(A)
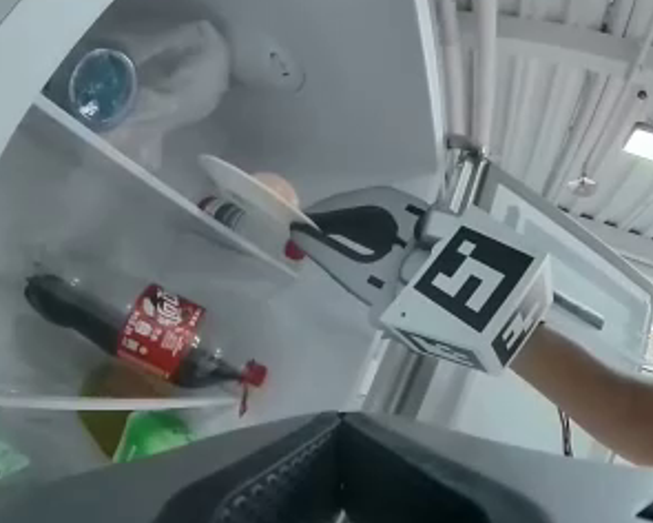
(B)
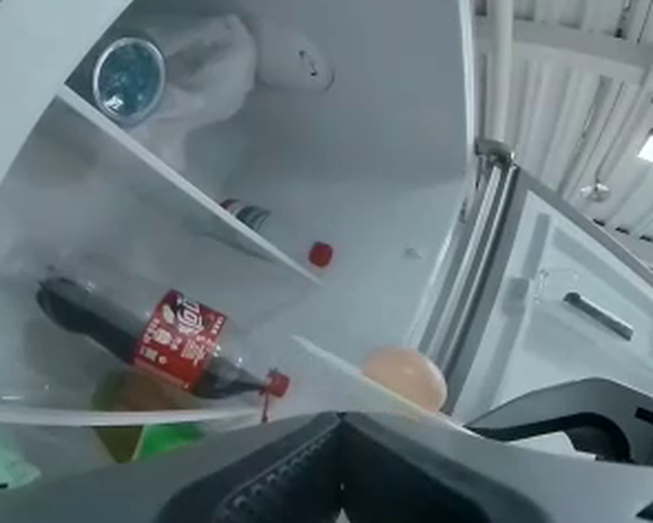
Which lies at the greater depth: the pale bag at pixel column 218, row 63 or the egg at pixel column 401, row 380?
pale bag

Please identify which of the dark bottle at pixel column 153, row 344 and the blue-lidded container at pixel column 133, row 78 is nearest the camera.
blue-lidded container

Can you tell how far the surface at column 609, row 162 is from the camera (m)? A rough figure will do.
1.89

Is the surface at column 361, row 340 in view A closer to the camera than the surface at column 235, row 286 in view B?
yes

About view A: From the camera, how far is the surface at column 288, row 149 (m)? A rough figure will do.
0.56

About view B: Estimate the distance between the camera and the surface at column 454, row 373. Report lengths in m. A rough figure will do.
0.38

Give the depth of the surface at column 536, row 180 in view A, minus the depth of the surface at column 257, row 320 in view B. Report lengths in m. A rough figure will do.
2.08

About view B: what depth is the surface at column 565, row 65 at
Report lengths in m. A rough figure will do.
1.34

